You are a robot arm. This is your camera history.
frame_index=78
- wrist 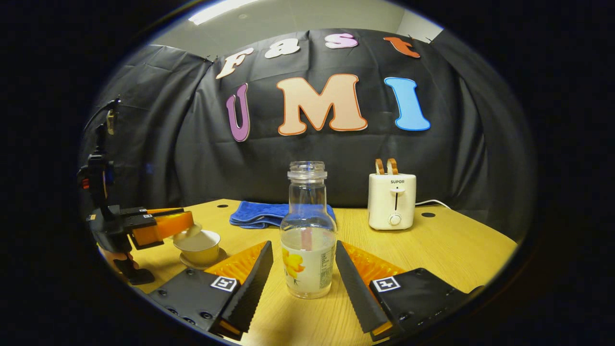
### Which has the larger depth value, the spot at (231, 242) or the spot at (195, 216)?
spot at (195, 216)

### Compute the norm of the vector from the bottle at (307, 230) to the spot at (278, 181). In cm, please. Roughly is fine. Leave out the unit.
56

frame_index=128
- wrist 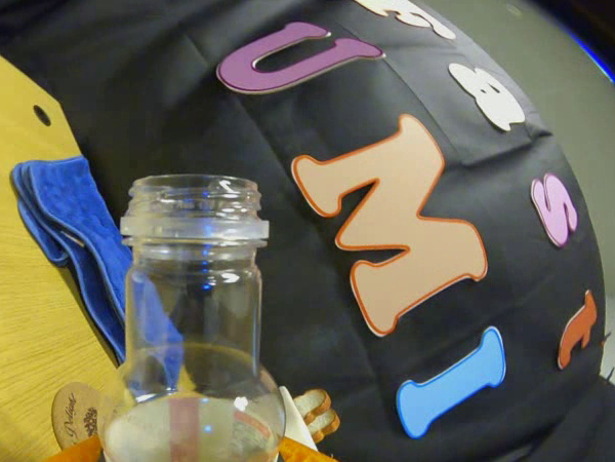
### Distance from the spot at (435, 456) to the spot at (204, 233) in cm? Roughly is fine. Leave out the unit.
76

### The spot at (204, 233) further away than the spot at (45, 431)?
Nope.

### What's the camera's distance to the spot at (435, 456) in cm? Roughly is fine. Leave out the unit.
52

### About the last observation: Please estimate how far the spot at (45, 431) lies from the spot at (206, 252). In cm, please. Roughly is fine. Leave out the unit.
21

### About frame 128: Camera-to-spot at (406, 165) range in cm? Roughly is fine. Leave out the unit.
60

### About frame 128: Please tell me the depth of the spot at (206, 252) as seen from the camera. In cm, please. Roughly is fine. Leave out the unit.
8

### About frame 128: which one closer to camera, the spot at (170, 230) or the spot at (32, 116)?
spot at (170, 230)

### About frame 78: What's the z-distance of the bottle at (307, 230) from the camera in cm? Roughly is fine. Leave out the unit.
13

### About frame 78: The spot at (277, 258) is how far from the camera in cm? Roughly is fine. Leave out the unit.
25

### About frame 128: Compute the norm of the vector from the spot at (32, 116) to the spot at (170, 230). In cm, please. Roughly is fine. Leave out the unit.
58

